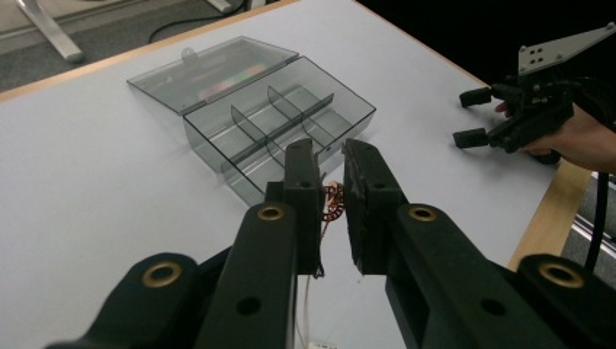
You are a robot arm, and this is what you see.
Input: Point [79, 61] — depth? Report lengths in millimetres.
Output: about 1268 millimetres
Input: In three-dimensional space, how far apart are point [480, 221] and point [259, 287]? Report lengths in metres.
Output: about 0.377 metres
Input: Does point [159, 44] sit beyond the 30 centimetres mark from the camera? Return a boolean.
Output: true
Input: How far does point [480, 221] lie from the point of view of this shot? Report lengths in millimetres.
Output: about 366 millimetres
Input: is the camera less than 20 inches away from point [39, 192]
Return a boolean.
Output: true
